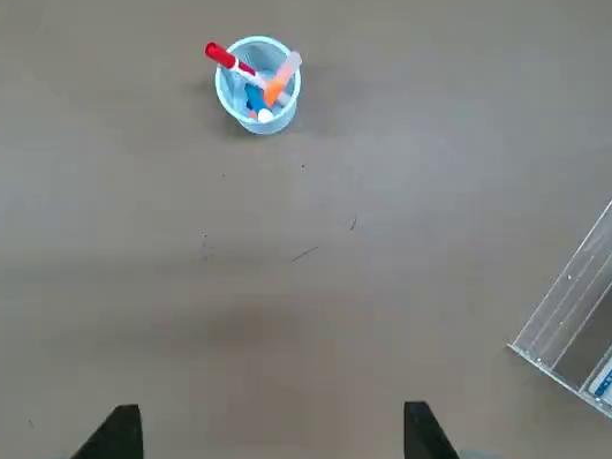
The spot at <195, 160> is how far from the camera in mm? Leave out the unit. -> 579
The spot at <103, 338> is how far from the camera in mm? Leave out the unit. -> 593
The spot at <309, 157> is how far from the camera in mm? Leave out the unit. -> 577
